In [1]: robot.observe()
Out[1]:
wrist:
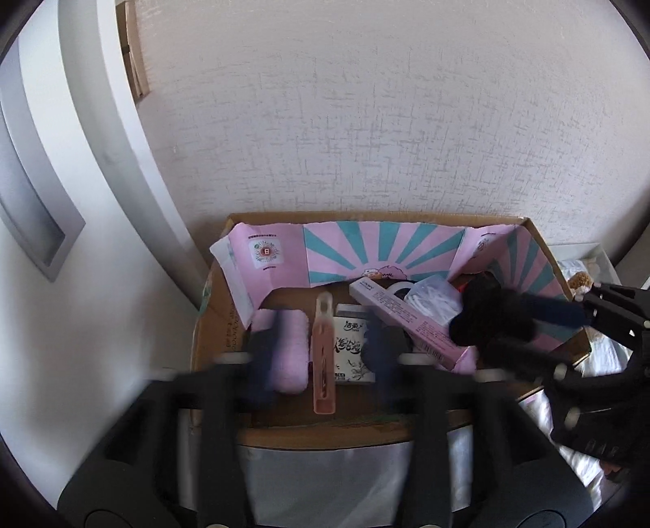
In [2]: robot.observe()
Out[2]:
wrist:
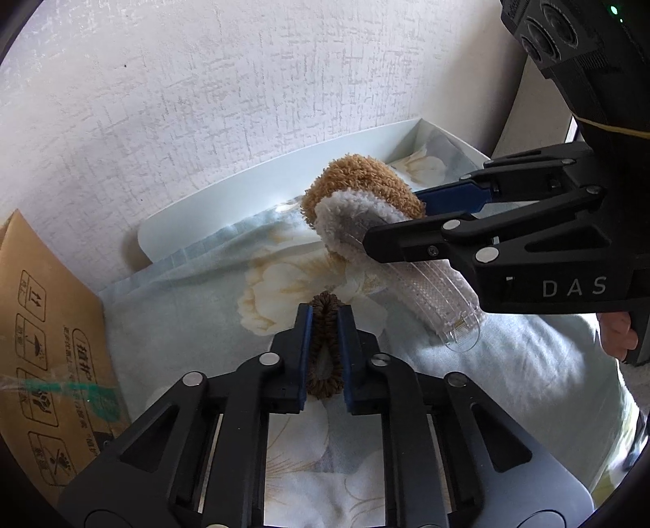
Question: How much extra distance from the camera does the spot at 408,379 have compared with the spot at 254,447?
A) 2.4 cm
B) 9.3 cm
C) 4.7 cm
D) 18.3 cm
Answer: A) 2.4 cm

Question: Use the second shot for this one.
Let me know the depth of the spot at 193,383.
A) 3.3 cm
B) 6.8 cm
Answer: B) 6.8 cm

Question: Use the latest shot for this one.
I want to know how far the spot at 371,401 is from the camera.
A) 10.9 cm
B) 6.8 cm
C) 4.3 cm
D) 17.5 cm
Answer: B) 6.8 cm

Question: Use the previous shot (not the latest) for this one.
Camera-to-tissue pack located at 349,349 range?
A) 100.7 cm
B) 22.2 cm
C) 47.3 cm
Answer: B) 22.2 cm

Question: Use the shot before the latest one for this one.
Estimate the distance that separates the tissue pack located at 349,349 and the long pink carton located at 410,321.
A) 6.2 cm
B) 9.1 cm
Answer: A) 6.2 cm

